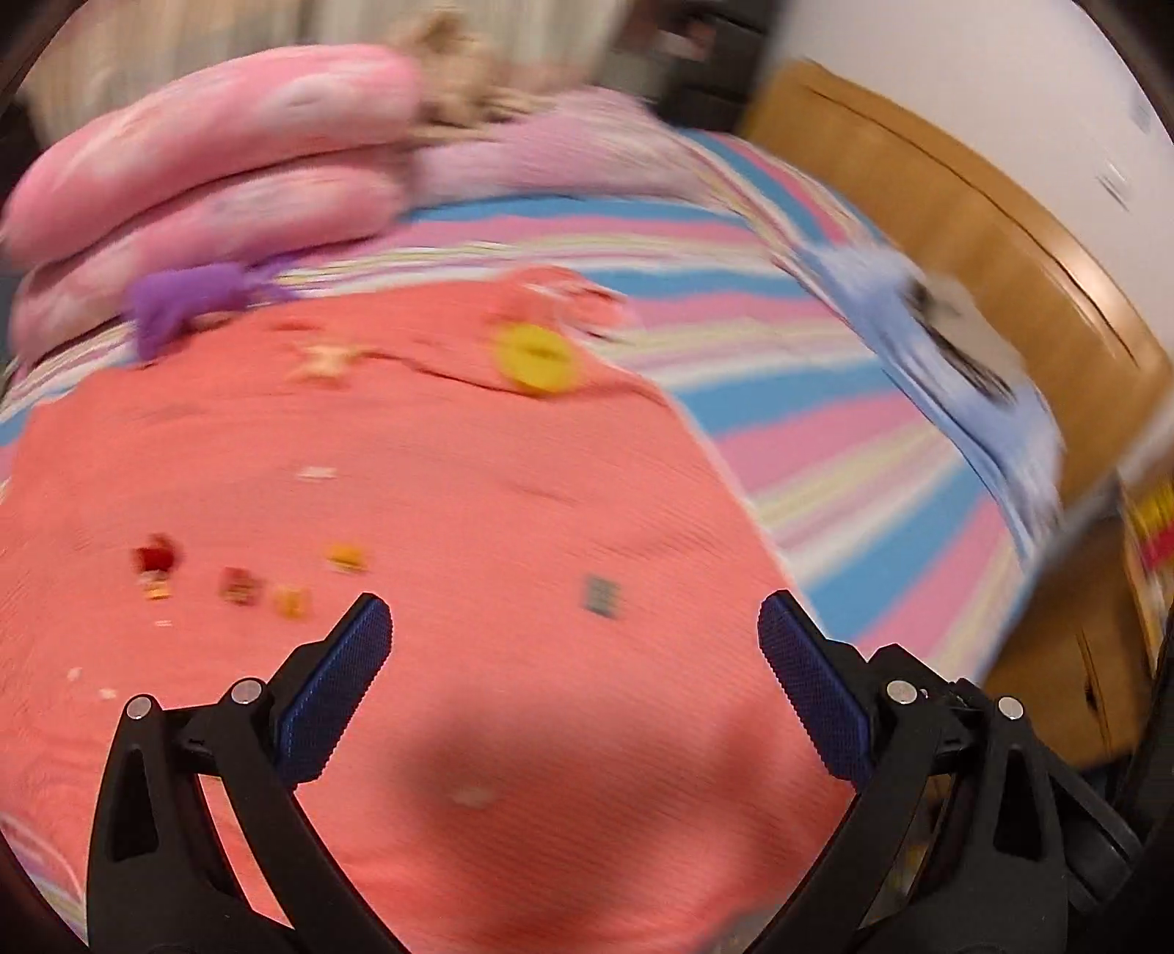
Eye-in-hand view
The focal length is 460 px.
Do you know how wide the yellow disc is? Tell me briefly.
The yellow disc is roughly 3 inches across.
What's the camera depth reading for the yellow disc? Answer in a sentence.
From the viewpoint of this photo, the yellow disc is 16 inches away.
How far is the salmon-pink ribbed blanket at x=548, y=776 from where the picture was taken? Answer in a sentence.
The salmon-pink ribbed blanket has a depth from the camera of 9 inches.
